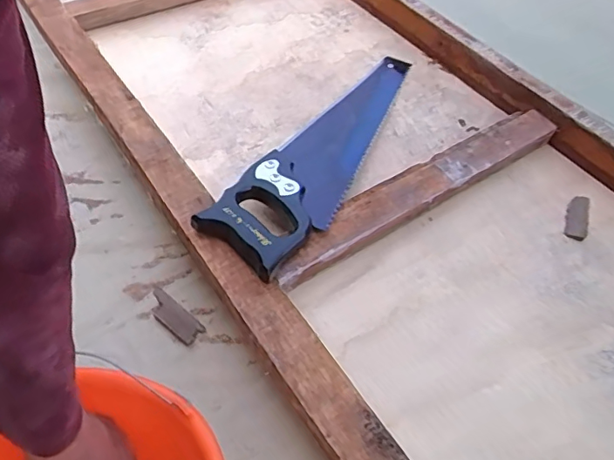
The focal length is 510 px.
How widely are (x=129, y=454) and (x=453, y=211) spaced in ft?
1.641

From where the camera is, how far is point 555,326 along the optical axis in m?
0.629

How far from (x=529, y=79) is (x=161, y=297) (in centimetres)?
63.2

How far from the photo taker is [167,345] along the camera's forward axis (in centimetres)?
61.7

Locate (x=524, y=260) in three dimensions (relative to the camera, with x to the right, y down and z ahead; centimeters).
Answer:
(27.7, 3.9, 67.7)

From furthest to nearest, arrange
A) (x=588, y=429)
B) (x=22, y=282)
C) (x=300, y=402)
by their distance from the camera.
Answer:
1. (x=588, y=429)
2. (x=300, y=402)
3. (x=22, y=282)

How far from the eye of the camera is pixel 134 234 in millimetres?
705

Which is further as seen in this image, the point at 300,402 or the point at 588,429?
the point at 588,429

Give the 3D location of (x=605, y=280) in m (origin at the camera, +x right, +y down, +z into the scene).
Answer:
(0.375, 0.064, 0.673)

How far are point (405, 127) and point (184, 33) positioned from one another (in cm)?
43.0

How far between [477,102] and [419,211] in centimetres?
30.2

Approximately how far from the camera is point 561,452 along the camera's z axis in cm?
54.1

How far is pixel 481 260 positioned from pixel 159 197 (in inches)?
16.38

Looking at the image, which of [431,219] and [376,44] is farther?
[376,44]

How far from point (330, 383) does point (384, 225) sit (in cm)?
21.9

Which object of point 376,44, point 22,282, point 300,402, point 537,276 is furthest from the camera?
point 376,44

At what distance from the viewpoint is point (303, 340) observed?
0.534 m

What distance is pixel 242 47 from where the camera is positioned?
0.920m

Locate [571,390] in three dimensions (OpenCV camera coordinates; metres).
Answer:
(0.291, 0.177, 0.586)

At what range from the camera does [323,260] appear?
60.7 centimetres

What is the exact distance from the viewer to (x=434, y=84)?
0.872 meters

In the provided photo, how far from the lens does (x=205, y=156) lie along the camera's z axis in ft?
2.419

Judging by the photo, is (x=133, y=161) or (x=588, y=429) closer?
(x=588, y=429)
